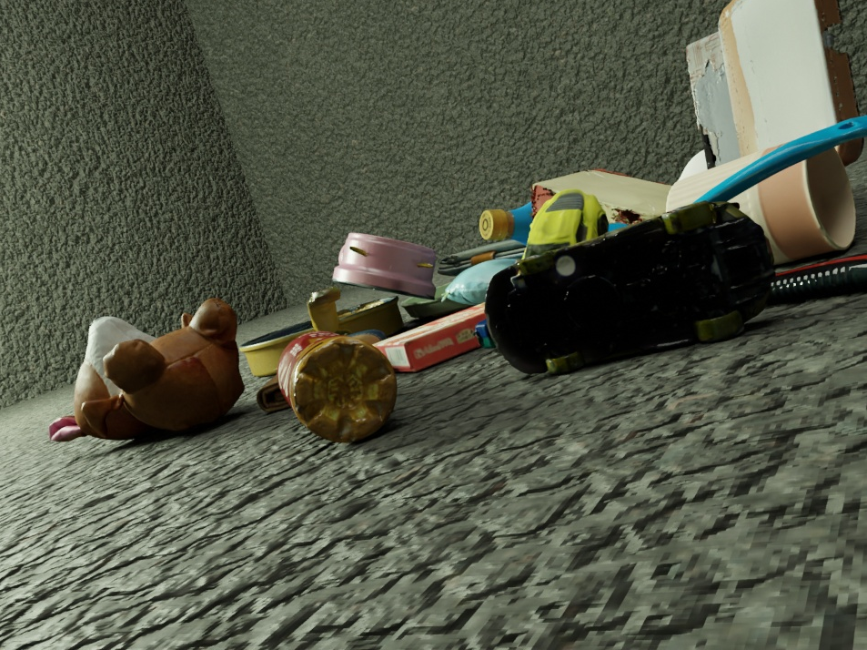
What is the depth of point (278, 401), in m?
0.69
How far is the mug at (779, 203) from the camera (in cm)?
60.9
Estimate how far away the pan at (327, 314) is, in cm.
92.7
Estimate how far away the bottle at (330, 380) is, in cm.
52.5
